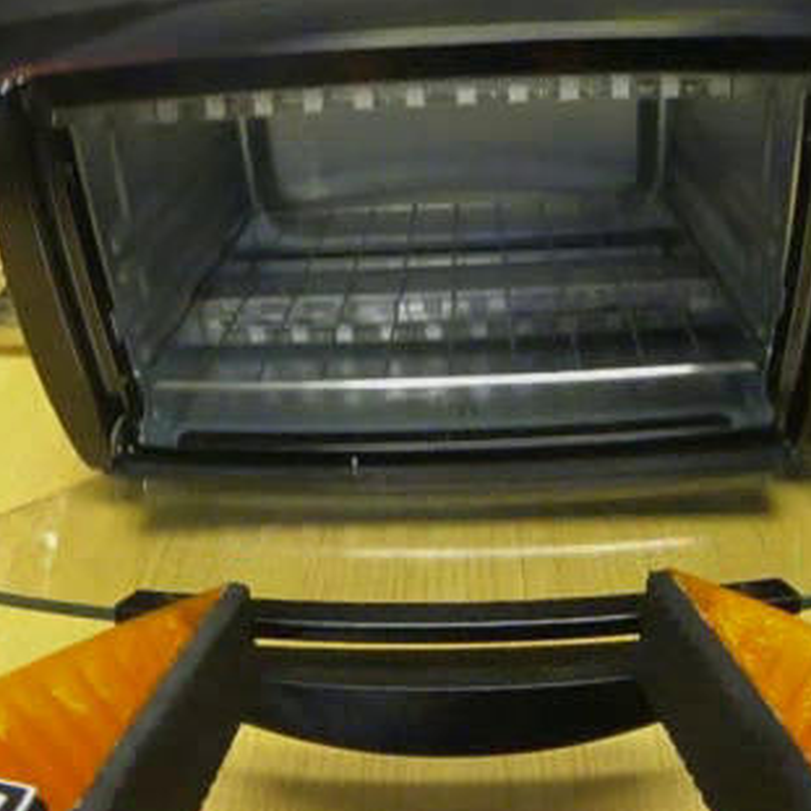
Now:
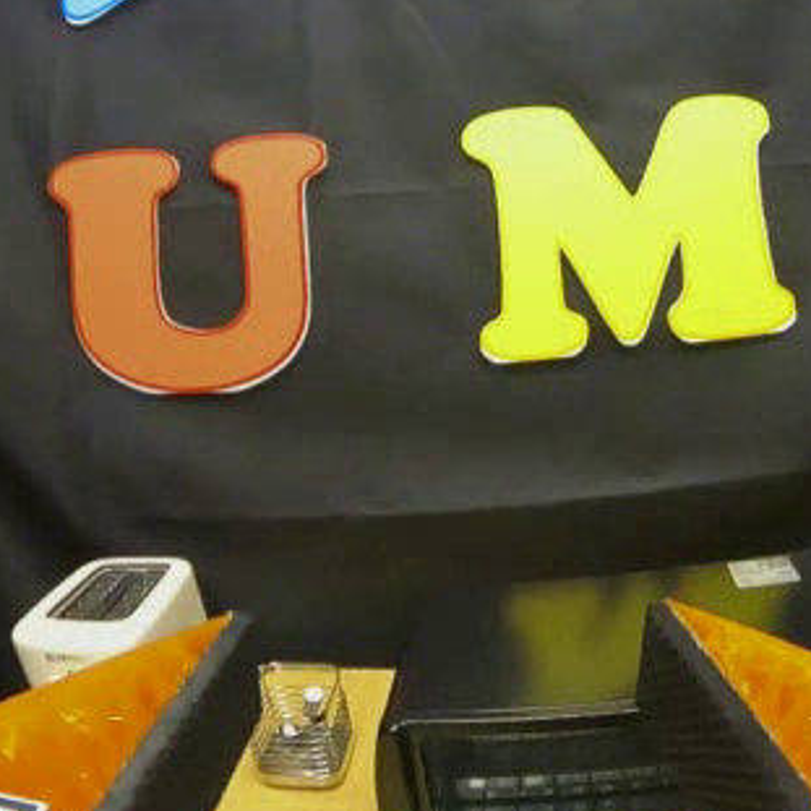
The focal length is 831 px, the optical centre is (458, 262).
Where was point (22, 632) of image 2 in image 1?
out of view
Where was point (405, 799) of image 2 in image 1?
[47, 234]
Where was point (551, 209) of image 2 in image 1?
out of view
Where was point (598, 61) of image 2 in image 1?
out of view
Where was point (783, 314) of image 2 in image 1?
out of view
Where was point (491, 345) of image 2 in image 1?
out of view
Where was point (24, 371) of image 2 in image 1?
out of view
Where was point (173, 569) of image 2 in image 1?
out of view
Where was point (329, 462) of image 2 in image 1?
out of view
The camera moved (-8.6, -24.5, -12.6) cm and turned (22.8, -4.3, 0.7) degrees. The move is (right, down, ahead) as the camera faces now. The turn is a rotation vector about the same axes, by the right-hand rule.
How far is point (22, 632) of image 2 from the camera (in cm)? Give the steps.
Same point in image 1: out of view, so can't triangulate
Depth by eye ≈ 52.0 cm
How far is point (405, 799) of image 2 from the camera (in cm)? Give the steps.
Same point in image 1: (47, 234)
Lens distortion: too large to triangulate
Depth by eye ≈ 37.0 cm
